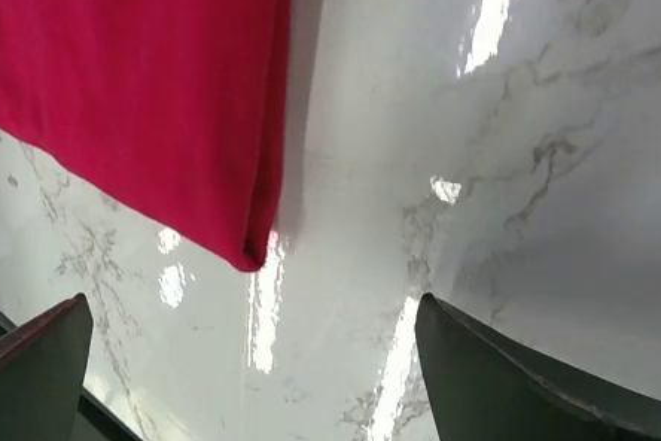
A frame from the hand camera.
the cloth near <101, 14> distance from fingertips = 10.1 centimetres
